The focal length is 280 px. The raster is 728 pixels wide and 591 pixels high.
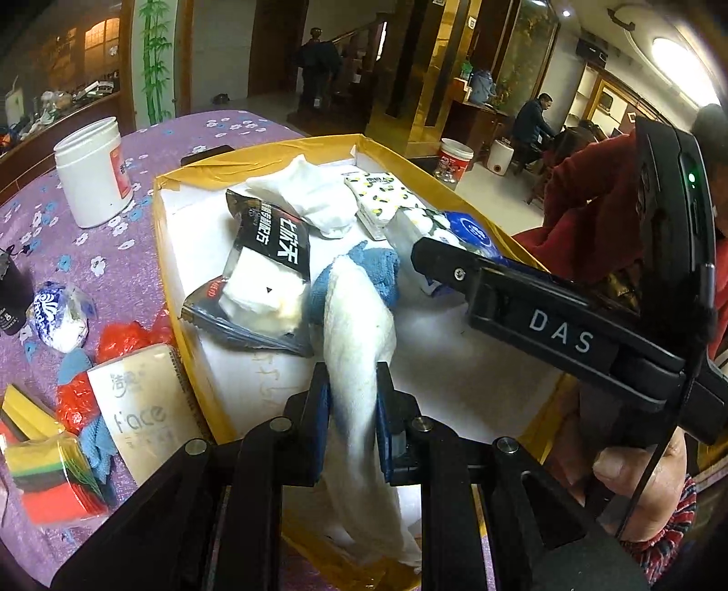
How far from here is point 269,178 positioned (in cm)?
24.4

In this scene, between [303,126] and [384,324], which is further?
[303,126]

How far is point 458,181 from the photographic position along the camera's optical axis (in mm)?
2314

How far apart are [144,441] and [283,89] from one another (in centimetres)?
530.4

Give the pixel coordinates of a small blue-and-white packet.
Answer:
(59, 314)

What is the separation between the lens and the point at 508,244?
20.5 cm

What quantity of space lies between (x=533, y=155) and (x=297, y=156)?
147.35 inches

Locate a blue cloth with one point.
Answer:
(373, 273)

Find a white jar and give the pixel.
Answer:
[93, 175]

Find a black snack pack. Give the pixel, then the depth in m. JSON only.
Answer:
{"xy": [269, 282], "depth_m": 0.142}

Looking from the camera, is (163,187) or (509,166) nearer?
(163,187)

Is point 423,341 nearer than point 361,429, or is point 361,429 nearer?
point 361,429

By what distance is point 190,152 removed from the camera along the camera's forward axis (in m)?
0.34

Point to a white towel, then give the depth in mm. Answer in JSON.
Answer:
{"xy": [360, 337], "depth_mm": 107}

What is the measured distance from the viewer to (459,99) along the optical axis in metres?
1.68

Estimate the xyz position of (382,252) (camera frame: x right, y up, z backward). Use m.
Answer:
(0.019, 0.027, -0.161)

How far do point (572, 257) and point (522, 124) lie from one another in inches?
130.25

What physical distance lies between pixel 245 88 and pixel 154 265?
15.891ft

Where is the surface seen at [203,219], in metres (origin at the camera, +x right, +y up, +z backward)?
(-0.132, 0.071, -0.222)

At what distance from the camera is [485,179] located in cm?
256.9

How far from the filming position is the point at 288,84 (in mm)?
3735

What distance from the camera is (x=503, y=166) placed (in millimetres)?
2713
